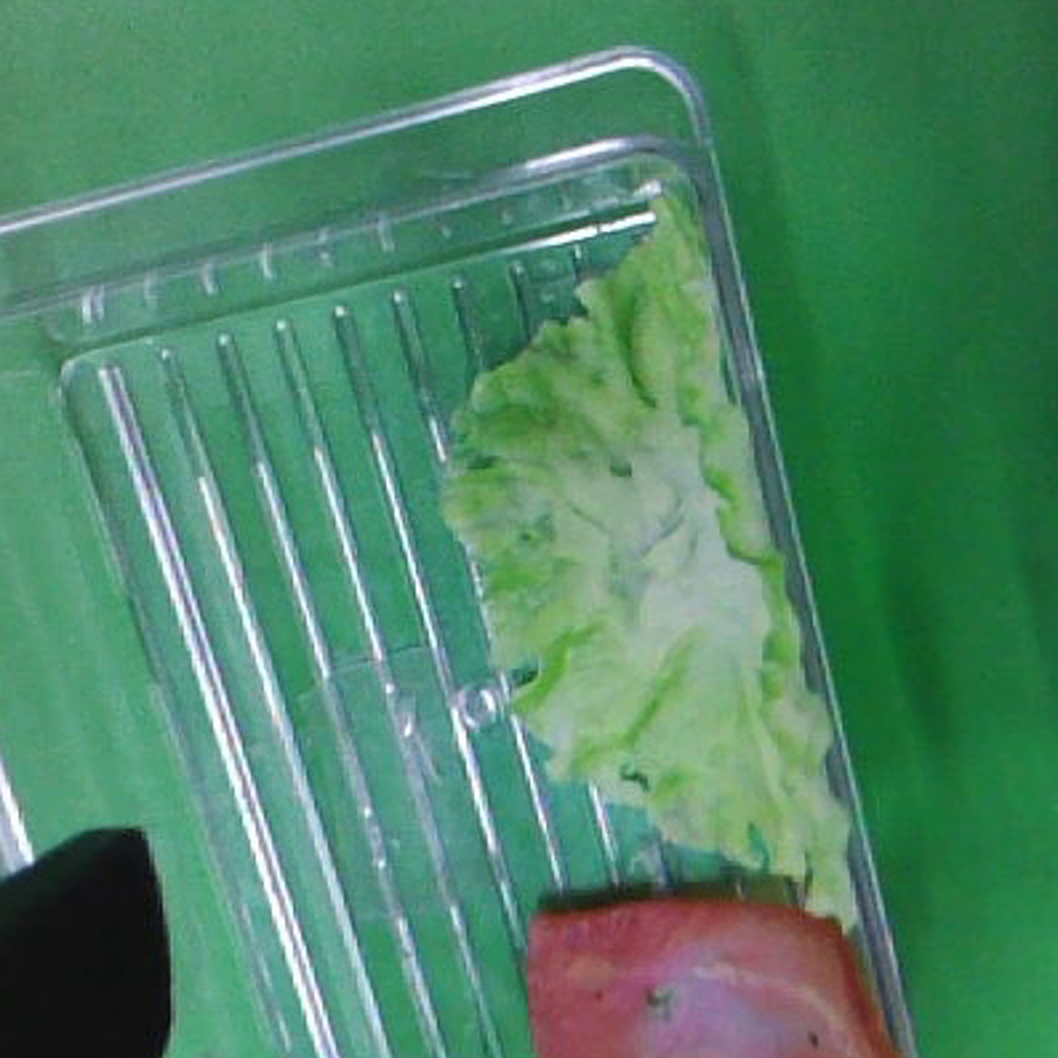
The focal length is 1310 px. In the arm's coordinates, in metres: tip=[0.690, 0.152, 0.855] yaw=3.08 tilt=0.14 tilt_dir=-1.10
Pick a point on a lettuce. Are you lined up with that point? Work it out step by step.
Lettuce: at (632, 587)
Spot straight below the gripper: (727, 586)
Gap right in the picture ≈ -0.018 m
Gap up in the picture ≈ -0.001 m
Picture right, in the arm's axes = (cos(yaw), sin(yaw)) = (cos(3.08), sin(3.08)) = (-0.998, 0.062)
Picture up, in the arm's axes = (-sin(yaw), cos(yaw)) = (-0.062, -0.998)
Move = gap right × picture right + gap up × picture up = -0.018 × (-0.998, 0.062) + (-0.001) × (-0.062, -0.998) = (0.018, 0.000) m
New position = tip + move = (0.690, 0.152) + (0.018, 0.000) = (0.708, 0.152) m
Distance to move = √(0.018² + 0.000²) = 0.018 m
Lined up (within 0.02 m)? 0.018 < 0.02, so yes
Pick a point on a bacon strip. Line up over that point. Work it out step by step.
Bacon strip: at (726, 1011)
Spot straight below the gripper: (727, 586)
Gap right in the picture ≈ 0.002 m
Gap up in the picture ≈ -0.081 m
Picture right, in the arm's axes = (cos(yaw), sin(yaw)) = (cos(3.08), sin(3.08)) = (-0.998, 0.062)
Picture up, in the arm's axes = (-sin(yaw), cos(yaw)) = (-0.062, -0.998)
Move = gap right × picture right + gap up × picture up = 0.002 × (-0.998, 0.062) + (-0.081) × (-0.062, -0.998) = (0.003, 0.081) m
New position = tip + move = (0.690, 0.152) + (0.003, 0.081) = (0.693, 0.233) m
Distance to move = √(0.003² + 0.081²) = 0.081 m
Lined up before moving (within 0.02 m)? 0.081 ≥ 0.02, so no
